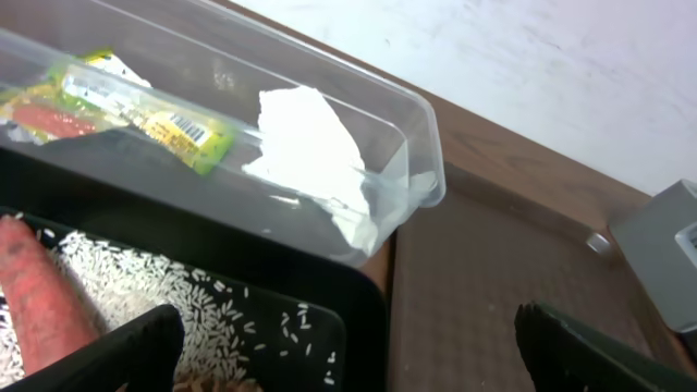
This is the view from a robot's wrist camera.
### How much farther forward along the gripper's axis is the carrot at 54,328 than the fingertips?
40 millimetres.

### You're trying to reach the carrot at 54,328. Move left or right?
Left.

